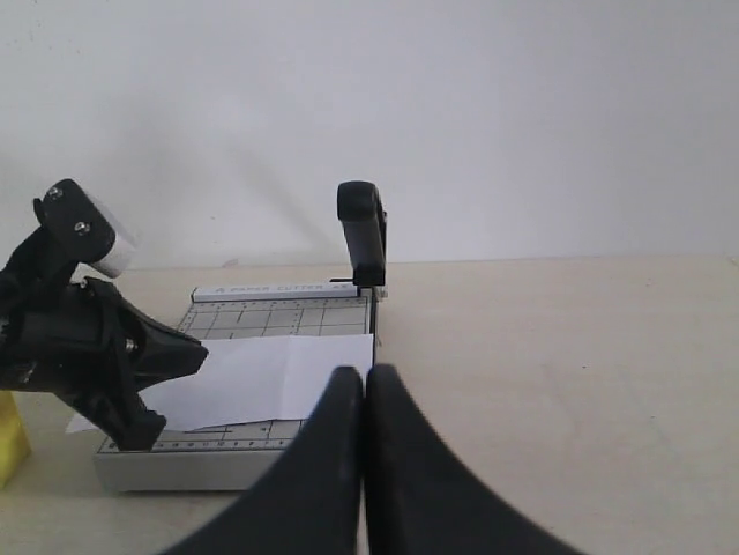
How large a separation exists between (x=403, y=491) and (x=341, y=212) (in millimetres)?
193

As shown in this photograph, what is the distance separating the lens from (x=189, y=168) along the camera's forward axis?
2.200 ft

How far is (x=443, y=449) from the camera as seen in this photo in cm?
8.5

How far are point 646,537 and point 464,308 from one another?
279 millimetres

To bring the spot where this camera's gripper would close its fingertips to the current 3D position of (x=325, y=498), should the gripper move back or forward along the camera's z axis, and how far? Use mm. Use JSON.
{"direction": "back", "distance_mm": 50}

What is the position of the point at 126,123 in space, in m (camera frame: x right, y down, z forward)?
(-0.269, -0.139, 0.653)

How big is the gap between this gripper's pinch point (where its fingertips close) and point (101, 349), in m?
0.253

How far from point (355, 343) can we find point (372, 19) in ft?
1.085

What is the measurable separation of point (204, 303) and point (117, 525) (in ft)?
0.735

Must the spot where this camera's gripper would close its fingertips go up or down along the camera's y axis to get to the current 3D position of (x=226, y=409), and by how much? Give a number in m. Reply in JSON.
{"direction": "down", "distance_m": 0.082}

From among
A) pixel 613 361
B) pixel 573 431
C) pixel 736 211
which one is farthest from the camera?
pixel 736 211

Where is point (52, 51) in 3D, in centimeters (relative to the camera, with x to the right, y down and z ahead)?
(-33.7, -21.0, 62.5)

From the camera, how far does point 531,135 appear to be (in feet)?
2.043

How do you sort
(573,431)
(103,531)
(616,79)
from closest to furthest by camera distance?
1. (103,531)
2. (573,431)
3. (616,79)

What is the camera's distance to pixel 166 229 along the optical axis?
0.708 meters

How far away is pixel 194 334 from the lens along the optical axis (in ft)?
1.656

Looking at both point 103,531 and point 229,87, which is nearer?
point 103,531

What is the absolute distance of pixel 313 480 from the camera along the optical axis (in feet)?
0.247

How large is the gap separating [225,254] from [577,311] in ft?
1.369

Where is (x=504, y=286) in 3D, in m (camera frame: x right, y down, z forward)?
(0.155, 0.045, 0.630)

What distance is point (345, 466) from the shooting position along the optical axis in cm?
8.0

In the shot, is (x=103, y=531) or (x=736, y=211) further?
(x=736, y=211)

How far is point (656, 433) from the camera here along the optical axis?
41.8 centimetres

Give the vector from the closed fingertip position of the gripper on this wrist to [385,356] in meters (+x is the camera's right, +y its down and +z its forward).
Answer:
(0.019, 0.067, 0.402)

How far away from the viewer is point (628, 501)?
36.5 centimetres

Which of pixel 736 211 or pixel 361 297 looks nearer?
pixel 361 297

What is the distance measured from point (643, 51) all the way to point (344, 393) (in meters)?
0.596
